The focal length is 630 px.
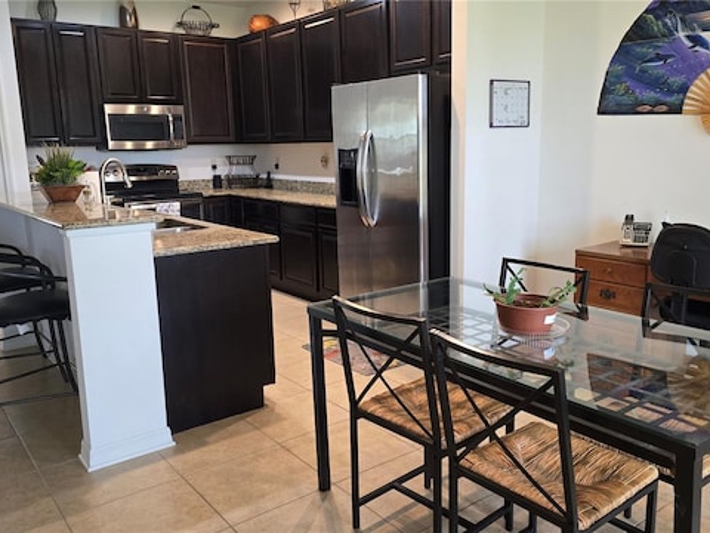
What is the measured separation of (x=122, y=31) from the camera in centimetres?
564

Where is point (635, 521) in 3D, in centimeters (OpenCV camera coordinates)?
(100, 91, 224)

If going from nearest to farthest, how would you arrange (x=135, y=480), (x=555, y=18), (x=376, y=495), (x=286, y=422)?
(x=376, y=495) → (x=135, y=480) → (x=286, y=422) → (x=555, y=18)

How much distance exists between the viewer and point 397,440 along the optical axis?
2876mm

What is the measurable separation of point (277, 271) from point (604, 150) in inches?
122

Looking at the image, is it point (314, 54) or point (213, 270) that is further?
point (314, 54)

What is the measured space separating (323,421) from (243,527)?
47cm

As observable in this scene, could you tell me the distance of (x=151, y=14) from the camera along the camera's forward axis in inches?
239

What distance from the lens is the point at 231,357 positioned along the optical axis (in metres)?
3.09

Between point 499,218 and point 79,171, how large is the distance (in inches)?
99.1

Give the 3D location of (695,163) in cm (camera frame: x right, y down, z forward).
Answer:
(181, -55, 332)

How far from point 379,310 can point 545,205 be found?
7.21 ft

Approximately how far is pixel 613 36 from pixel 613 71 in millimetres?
198

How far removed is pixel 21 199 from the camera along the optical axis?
3.84 m

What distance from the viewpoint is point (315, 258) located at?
5.23 m

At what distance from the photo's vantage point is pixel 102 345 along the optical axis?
8.61 ft

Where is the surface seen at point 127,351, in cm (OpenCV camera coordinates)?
(-97, 36, 269)

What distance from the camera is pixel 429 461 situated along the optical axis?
7.80 feet

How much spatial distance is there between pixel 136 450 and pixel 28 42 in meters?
4.03

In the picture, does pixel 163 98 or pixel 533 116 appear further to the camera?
pixel 163 98

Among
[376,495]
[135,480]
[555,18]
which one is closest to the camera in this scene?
[376,495]

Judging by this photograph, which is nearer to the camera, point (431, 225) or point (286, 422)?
point (286, 422)

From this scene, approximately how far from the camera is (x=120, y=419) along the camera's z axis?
2.72 meters
